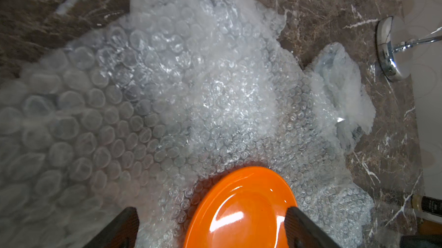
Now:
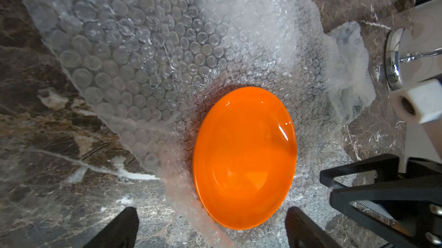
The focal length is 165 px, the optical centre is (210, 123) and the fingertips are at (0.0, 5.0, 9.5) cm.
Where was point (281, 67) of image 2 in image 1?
[261, 139]
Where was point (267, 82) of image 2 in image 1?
[250, 158]
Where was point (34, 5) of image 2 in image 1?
out of view
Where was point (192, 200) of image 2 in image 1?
out of view
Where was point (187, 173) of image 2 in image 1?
out of view
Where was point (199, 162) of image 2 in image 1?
out of view
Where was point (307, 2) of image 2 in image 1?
[278, 53]
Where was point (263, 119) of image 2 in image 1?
[255, 197]
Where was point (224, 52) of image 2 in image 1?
[186, 160]
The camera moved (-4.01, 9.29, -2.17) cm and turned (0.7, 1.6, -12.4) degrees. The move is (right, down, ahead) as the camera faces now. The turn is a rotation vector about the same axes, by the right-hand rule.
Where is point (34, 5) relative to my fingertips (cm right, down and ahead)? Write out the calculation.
Match in image 1: out of view, so can't triangulate
Estimated depth: about 11.3 cm
Right of the camera: about -12.1 cm
Down from the camera: about -7.6 cm
From the fingertips = (right, down, depth) - fingertips = (-12.1, -7.6, 11.3) - (0.0, 5.0, 9.5) = (-12.1, -12.6, 1.8) cm
If I closed now, would that point be between the fingertips? no
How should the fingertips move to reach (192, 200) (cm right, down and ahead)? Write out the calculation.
Match in image 1: out of view, so can't triangulate
Estimated depth: about 17.5 cm
Right of the camera: about -1.9 cm
Down from the camera: about 7.7 cm
From the fingertips = (right, down, depth) - fingertips = (-1.9, 7.7, 17.5) - (0.0, 5.0, 9.5) = (-1.9, 2.7, 8.0) cm
If I closed now, would that point be between the fingertips? no
